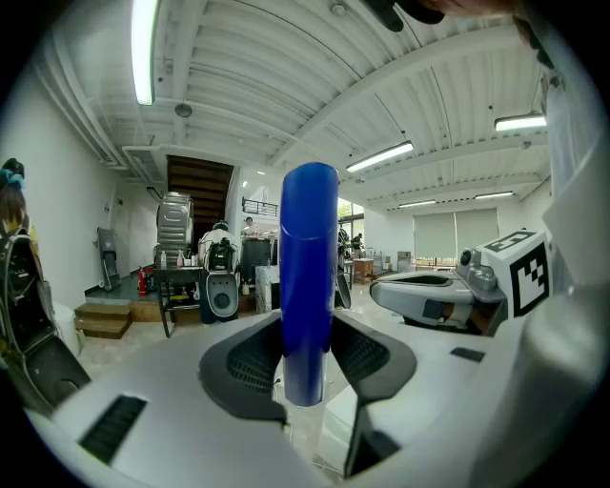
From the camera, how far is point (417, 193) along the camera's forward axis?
138.66 inches

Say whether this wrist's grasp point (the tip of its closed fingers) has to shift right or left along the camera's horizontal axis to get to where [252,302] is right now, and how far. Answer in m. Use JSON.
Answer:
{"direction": "left", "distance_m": 0.920}

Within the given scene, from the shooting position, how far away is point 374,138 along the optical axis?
1874 mm

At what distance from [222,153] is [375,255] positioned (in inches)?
217.17

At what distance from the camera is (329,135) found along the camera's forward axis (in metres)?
1.938

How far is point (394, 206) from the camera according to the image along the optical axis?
4.576 meters

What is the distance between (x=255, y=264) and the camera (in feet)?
8.697

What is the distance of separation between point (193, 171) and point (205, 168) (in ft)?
0.830

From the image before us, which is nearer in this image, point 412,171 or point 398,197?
point 412,171

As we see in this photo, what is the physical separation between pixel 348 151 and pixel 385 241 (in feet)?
12.897

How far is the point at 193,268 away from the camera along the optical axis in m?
1.621

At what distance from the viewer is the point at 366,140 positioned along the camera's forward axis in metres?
1.947

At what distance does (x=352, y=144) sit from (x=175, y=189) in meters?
3.566

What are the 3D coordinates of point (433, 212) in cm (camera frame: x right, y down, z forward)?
(459.7, -115.1, 404.6)

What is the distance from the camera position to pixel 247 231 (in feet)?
13.558

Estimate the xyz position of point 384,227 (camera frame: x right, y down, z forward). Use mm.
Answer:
(3083, -652, 5066)

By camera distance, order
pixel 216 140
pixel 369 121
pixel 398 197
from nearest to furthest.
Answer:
pixel 369 121 → pixel 216 140 → pixel 398 197

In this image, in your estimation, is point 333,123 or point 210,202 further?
point 210,202

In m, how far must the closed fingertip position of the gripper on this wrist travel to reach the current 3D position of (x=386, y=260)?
5.849

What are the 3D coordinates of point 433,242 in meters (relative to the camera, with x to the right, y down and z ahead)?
(4.568, -0.062, 4.086)

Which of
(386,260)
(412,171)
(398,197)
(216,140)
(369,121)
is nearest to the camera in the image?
(369,121)

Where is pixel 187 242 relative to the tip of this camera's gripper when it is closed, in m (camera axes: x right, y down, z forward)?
(-1.838, -0.081, 1.791)

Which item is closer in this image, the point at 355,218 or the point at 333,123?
the point at 333,123

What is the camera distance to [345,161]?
2.627 m

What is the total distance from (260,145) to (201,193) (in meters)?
1.694

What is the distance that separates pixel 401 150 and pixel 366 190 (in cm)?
239.1

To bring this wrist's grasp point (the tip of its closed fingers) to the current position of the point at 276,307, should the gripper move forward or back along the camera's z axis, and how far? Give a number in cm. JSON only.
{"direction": "forward", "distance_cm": 197.3}
